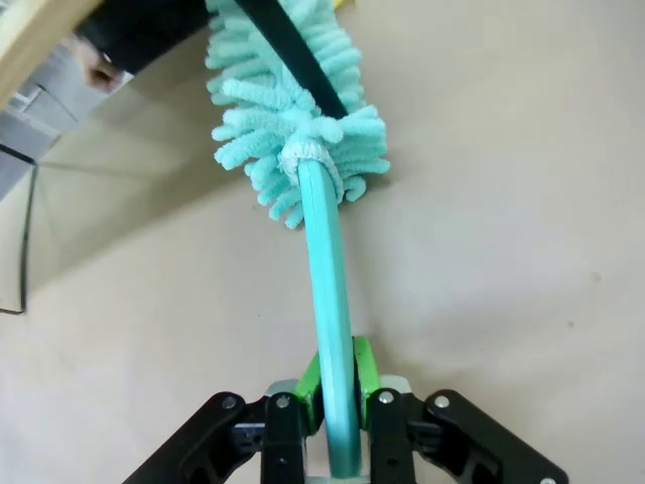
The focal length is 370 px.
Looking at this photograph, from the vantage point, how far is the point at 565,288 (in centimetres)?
15.0

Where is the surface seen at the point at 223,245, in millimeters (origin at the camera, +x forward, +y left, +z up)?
(224, 61, 3)

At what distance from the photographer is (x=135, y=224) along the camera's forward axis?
10.25 inches

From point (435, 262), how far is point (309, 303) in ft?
0.23

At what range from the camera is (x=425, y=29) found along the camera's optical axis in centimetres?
20.6

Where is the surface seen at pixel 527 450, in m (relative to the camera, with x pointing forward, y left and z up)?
(0.074, -0.054, -0.052)

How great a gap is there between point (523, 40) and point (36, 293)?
0.49m

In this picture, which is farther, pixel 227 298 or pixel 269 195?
pixel 227 298

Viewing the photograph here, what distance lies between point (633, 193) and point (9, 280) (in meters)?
0.61

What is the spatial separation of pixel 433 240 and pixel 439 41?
13.3cm

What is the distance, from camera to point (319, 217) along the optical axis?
130 millimetres

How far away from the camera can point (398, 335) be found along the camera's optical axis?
0.576 feet

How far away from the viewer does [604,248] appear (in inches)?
5.71

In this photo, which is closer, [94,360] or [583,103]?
[583,103]

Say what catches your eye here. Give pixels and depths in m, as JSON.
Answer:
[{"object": "teal duster", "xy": [325, 262], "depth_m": 0.125}]

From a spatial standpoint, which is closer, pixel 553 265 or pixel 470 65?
pixel 553 265

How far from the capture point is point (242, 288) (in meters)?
0.21

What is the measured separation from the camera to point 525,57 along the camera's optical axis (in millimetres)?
178
